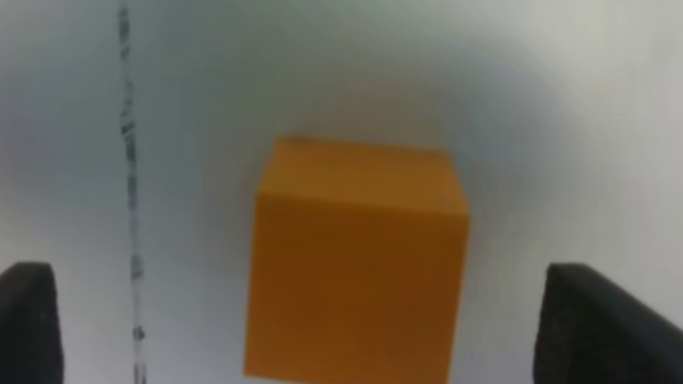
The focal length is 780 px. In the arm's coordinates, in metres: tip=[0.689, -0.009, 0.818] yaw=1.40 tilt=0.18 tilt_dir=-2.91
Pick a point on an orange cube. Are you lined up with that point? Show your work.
Orange cube: pixel (358, 269)
Going straight down, the gripper lands at: (307, 237)
Gap right in the image ≈ 0.009 m
Gap up in the image ≈ -0.007 m
Image right, in the arm's axes = (cos(yaw), sin(yaw)) = (cos(1.40), sin(1.40)) = (0.170, 0.985)
Image up, in the arm's axes = (-sin(yaw), cos(yaw)) = (-0.985, 0.170)
Move = gap right × image right + gap up × image up = 0.009 × (0.170, 0.985) + (-0.007) × (-0.985, 0.170) = (0.008, 0.008) m
Target = tip + move = (0.689, -0.009) + (0.008, 0.008) = (0.697, -0.001) m
Length of the move = √(0.008² + 0.008²) = 0.011 m
Lined up (within 0.02 m)? 0.011 < 0.02, so yes
